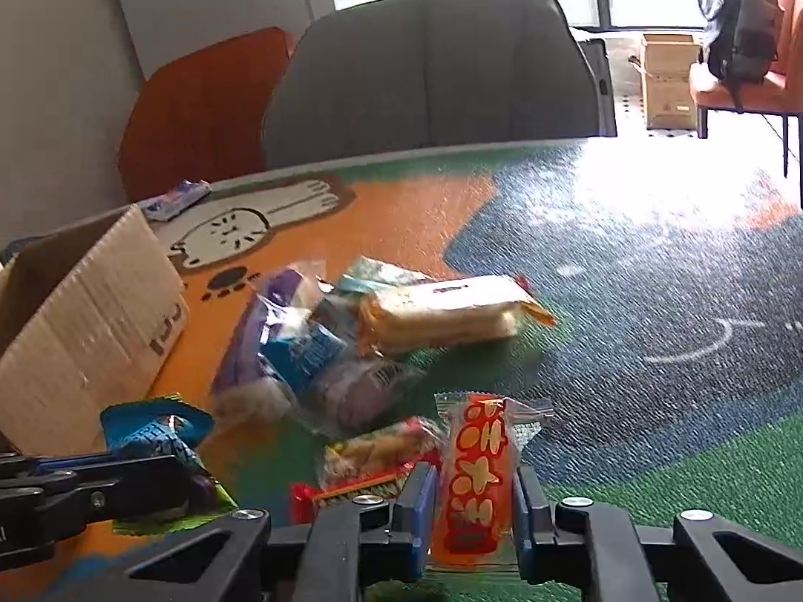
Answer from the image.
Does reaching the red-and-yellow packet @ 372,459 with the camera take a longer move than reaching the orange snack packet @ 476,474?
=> Yes
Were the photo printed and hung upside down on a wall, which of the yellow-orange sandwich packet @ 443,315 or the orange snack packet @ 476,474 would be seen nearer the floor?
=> The yellow-orange sandwich packet
